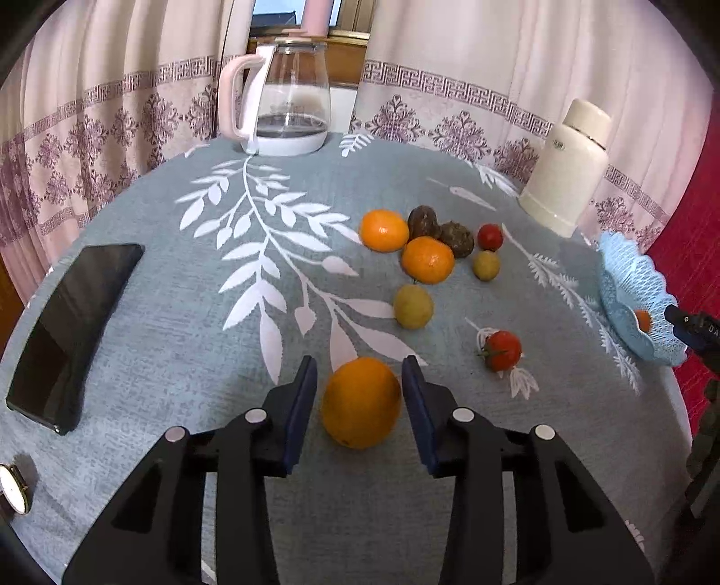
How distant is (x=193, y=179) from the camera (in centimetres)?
26.9

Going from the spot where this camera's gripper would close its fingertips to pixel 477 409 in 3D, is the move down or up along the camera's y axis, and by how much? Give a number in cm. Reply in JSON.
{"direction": "down", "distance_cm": 3.3}

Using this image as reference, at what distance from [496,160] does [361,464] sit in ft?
2.201

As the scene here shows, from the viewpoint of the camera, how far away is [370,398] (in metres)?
0.100

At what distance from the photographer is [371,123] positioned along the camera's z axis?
0.487 metres

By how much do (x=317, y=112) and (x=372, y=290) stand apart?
1.093 ft

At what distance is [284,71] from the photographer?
11.29 inches

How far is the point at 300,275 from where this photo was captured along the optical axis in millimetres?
196

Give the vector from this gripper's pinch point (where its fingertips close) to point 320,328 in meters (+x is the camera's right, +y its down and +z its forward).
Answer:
(-0.022, -0.014, 0.036)

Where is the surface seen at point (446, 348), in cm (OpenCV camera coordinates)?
(5.9, 3.5, 17.4)

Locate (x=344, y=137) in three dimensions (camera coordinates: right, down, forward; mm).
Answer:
(-23, -292, 456)

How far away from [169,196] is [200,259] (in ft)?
0.411

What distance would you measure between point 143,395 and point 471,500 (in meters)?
0.154

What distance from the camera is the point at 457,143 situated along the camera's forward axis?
53.2cm

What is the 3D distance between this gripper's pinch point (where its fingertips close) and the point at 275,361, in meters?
0.047

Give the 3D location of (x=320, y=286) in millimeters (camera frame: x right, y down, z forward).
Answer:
(-26, -6, 191)

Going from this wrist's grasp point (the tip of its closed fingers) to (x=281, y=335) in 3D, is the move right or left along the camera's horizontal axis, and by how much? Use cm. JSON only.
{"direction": "left", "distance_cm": 4.4}

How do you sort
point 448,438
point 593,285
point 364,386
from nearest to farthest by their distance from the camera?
point 448,438, point 364,386, point 593,285

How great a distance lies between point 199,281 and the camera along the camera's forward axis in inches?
6.83

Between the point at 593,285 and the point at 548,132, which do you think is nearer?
the point at 593,285

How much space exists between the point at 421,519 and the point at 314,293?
0.152 meters

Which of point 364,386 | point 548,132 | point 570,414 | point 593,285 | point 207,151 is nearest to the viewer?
point 364,386

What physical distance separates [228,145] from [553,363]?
1.688ft

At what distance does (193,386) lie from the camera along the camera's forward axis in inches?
4.79

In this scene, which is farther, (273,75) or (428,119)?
(428,119)

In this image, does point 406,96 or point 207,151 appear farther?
point 406,96

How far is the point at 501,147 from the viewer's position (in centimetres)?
51.8
